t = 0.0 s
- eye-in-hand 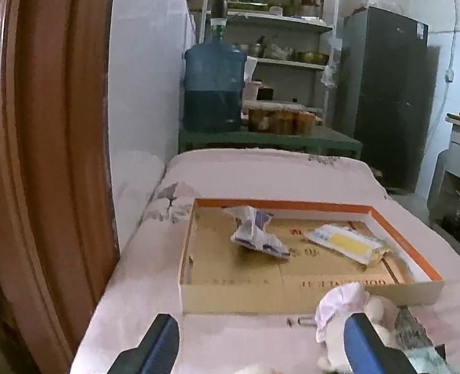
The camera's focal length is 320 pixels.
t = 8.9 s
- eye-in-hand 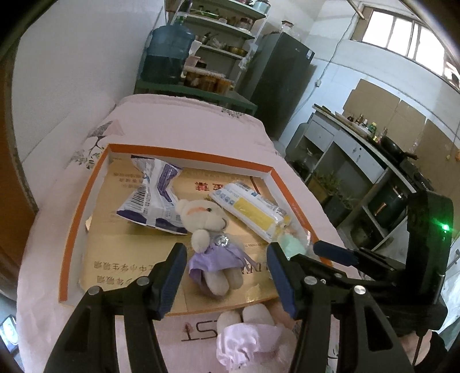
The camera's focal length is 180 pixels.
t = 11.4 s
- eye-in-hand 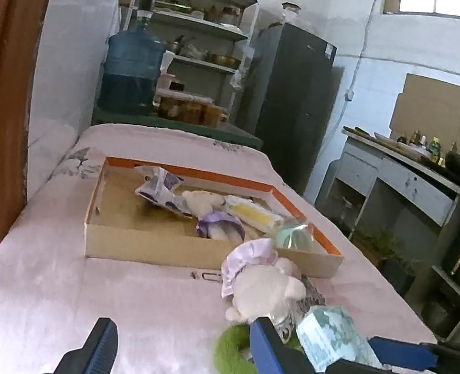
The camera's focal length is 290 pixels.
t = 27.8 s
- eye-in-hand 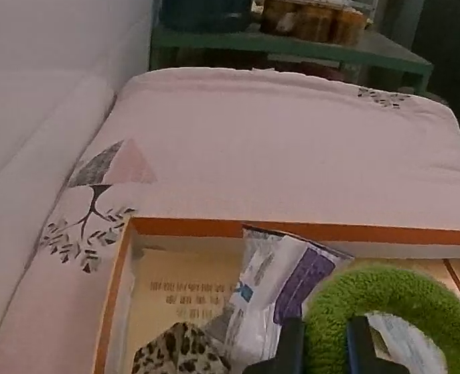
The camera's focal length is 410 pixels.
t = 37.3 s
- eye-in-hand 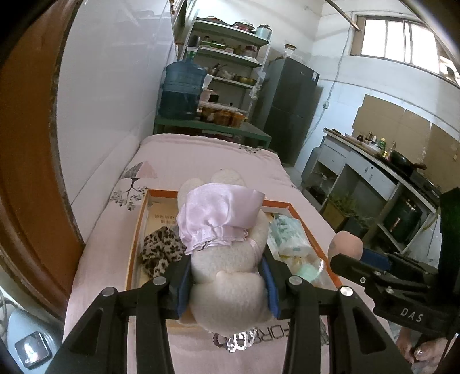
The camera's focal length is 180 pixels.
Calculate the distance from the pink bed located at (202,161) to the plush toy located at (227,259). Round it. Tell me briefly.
Roughly 18 in.
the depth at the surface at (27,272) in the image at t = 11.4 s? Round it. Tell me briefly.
Depth: 8 in.
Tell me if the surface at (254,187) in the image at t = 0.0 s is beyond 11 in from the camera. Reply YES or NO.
YES
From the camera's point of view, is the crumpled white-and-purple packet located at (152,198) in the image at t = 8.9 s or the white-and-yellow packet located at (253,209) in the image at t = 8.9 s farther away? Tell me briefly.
The white-and-yellow packet.
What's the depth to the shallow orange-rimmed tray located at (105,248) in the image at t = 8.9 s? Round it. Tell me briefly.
About 6 in from the camera.
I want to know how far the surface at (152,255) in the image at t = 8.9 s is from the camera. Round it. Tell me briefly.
Somewhere near 6 in.
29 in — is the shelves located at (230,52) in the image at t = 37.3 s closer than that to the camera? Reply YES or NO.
NO
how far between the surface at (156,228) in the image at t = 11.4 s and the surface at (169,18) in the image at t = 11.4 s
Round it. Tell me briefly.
Looks like 90 in.
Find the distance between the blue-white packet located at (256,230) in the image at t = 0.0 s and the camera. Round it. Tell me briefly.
Roughly 15 in from the viewpoint.
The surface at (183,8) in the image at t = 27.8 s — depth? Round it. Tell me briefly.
Approximately 42 in.
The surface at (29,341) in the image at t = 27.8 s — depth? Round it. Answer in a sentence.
It's 9 in away.
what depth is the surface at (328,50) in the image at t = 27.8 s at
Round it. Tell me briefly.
Around 41 in.
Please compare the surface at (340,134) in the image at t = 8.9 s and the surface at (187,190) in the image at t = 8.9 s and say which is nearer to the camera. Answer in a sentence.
It looks like the surface at (187,190) in the image at t = 8.9 s is nearer.
